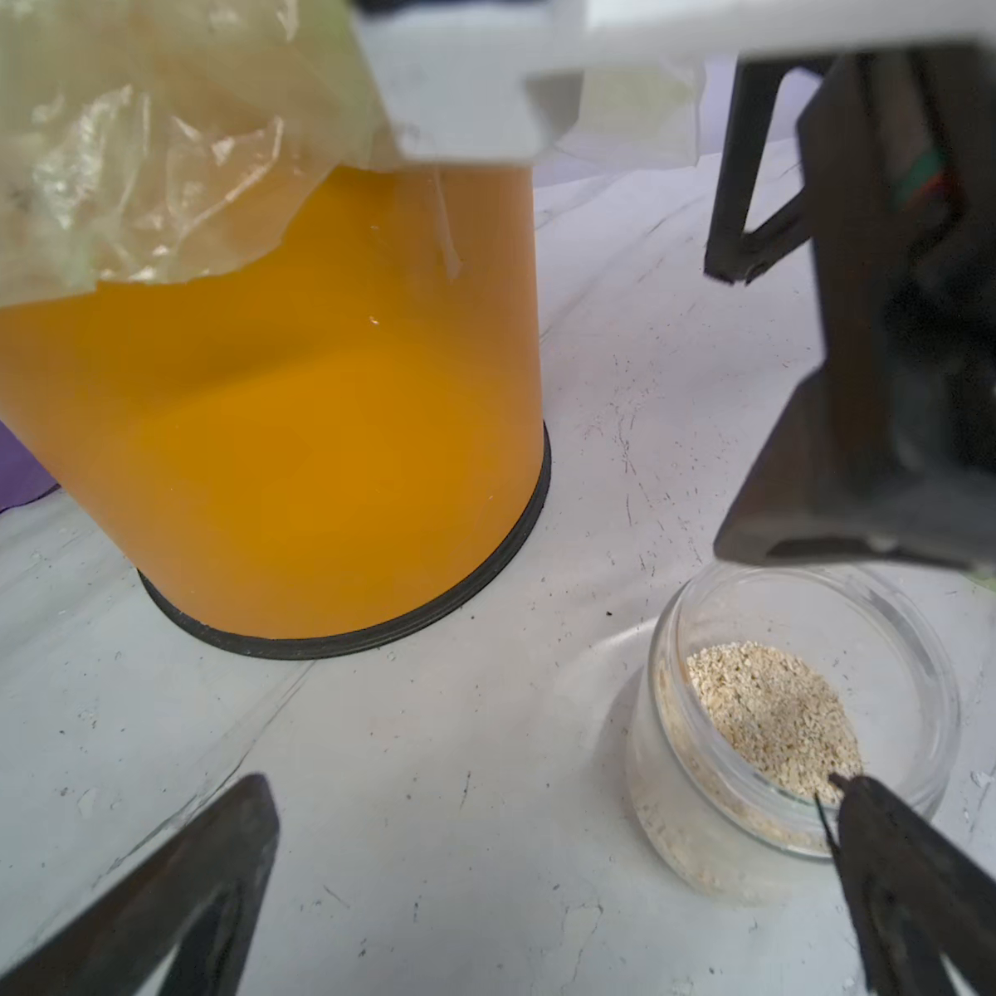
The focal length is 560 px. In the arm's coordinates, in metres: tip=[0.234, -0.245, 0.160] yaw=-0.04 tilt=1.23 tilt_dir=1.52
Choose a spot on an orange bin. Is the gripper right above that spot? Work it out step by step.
Orange bin: pixel (283, 420)
Where the gripper would land: (558, 938)
Error right in the picture ≈ -0.085 m
Error up in the picture ≈ 0.101 m
Picture right, in the arm's axes = (cos(yaw), sin(yaw)) = (cos(-0.04), sin(-0.04)) = (0.999, -0.040)
Picture up, in the arm's axes = (-sin(yaw), cos(yaw)) = (0.040, 0.999)
Move = error right * picture right + error up * picture up = -0.085 * (0.999, -0.040) + 0.101 * (0.040, 0.999) = (-0.081, 0.104) m
Target = tip + move = (0.234, -0.245) + (-0.081, 0.104) = (0.153, -0.141) m
Length of the move = sqrt((-0.081)^2 + 0.104^2) = 0.132 m
Lined up (within 0.02 m)? 0.132 >= 0.02, so no
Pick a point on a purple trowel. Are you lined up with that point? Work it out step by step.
Purple trowel: pixel (1, 479)
Where the gripper would land: (558, 938)
Error right in the picture ≈ -0.318 m
Error up in the picture ≈ 0.193 m
Picture right, in the arm's axes = (cos(yaw), sin(yaw)) = (cos(-0.04), sin(-0.04)) = (0.999, -0.040)
Picture up, in the arm's axes = (-sin(yaw), cos(yaw)) = (0.040, 0.999)
Move = error right * picture right + error up * picture up = -0.318 * (0.999, -0.040) + 0.193 * (0.040, 0.999) = (-0.310, 0.206) m
Target = tip + move = (0.234, -0.245) + (-0.310, 0.206) = (-0.076, -0.039) m
Length of the move = sqrt((-0.310)^2 + 0.206^2) = 0.372 m
Lined up (within 0.02 m)? 0.372 >= 0.02, so no
